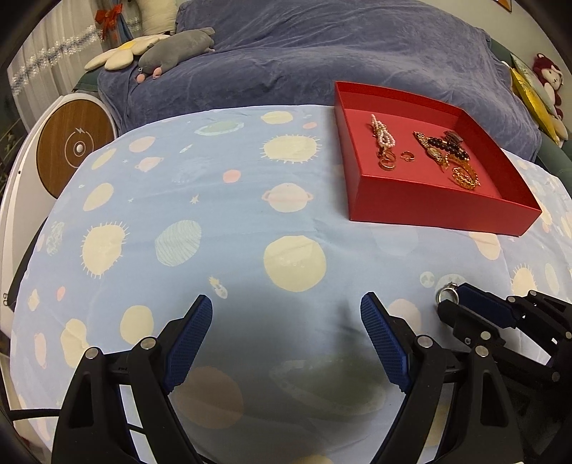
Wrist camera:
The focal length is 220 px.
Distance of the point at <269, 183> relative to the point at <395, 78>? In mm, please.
739 mm
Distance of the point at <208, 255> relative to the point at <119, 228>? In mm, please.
120 mm
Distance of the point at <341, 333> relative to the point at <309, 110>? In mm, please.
314 mm
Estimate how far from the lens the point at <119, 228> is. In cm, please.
18.6 cm
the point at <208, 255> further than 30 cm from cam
no
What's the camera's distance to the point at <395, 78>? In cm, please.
55.7 cm
